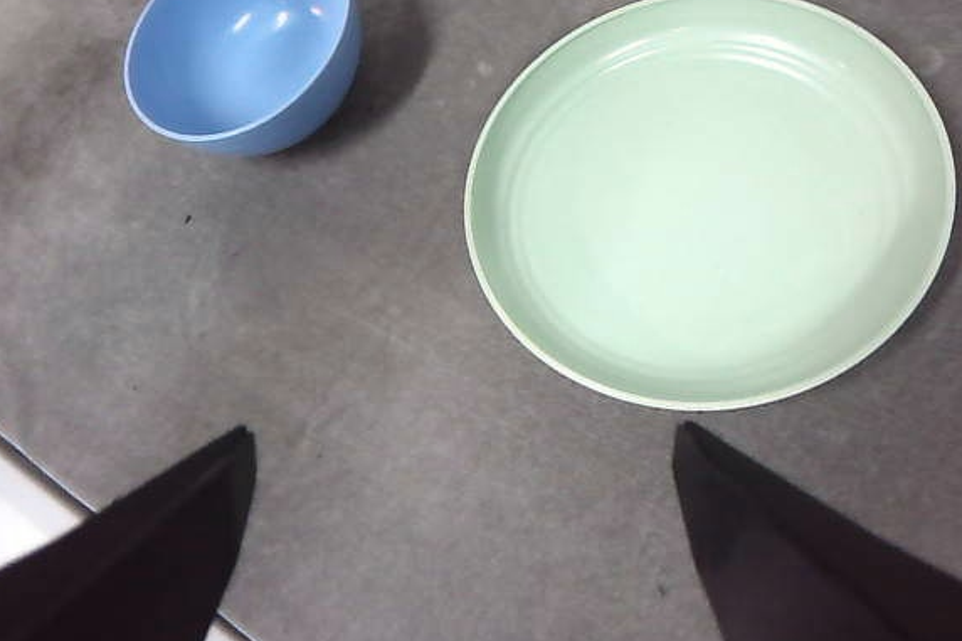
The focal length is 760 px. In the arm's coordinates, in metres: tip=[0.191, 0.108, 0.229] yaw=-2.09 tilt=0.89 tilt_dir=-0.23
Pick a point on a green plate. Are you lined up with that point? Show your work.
Green plate: pixel (710, 189)
Spot straight below the gripper: (641, 571)
Gap right in the image ≈ 0.048 m
Gap up in the image ≈ 0.160 m
Image right, in the arm's axes = (cos(yaw), sin(yaw)) = (cos(-2.09), sin(-2.09)) = (-0.496, -0.868)
Image up, in the arm's axes = (-sin(yaw), cos(yaw)) = (0.868, -0.496)
Move = gap right × image right + gap up × image up = 0.048 × (-0.496, -0.868) + 0.160 × (0.868, -0.496) = (0.115, -0.121) m
Goal = tip + move = (0.191, 0.108) + (0.115, -0.121) = (0.306, -0.013) m
Length of the move = √(0.115² + (-0.121)²) = 0.167 m
Lined up (within 0.02 m)? 0.167 ≥ 0.02, so no
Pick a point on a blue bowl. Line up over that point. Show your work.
Blue bowl: pixel (243, 51)
Spot straight below the gripper: (641, 571)
Gap right in the image ≈ -0.204 m
Gap up in the image ≈ 0.294 m
Image right, in the arm's axes = (cos(yaw), sin(yaw)) = (cos(-2.09), sin(-2.09)) = (-0.496, -0.868)
Image up, in the arm's axes = (-sin(yaw), cos(yaw)) = (0.868, -0.496)
Move = gap right × image right + gap up × image up = -0.204 × (-0.496, -0.868) + 0.294 × (0.868, -0.496) = (0.356, 0.031) m
Goal = tip + move = (0.191, 0.108) + (0.356, 0.031) = (0.547, 0.139) m
Length of the move = √(0.356² + 0.031²) = 0.357 m
Lined up before moving (within 0.02 m)? 0.357 ≥ 0.02, so no
